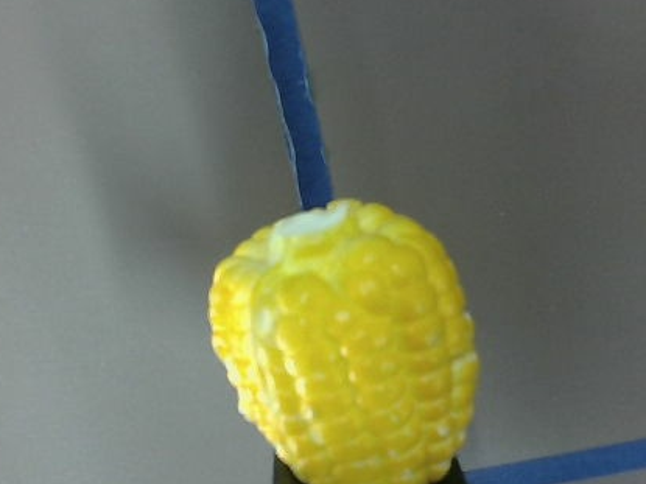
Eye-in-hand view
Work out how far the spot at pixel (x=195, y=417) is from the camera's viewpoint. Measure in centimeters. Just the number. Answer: 21.9
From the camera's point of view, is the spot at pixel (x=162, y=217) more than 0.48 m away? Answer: no
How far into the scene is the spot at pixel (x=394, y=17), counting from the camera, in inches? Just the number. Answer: 7.2
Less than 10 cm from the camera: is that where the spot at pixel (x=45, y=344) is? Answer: no
